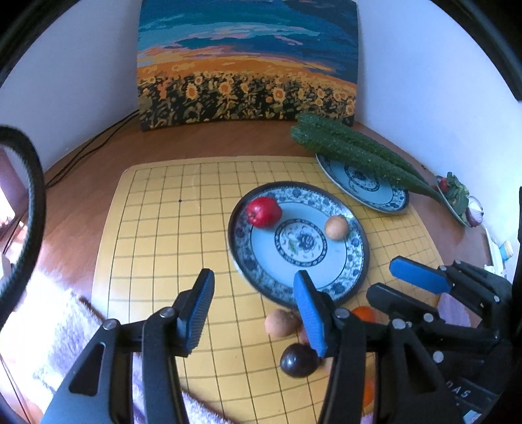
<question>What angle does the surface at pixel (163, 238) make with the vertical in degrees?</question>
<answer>89</answer>
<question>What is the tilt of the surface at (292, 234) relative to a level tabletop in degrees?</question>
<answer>2</answer>
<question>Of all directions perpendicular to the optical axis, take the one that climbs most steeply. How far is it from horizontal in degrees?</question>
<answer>41</answer>
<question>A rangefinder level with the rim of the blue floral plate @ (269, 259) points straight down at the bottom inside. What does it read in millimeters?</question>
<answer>12</answer>
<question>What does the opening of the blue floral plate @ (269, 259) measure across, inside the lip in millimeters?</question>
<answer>138</answer>
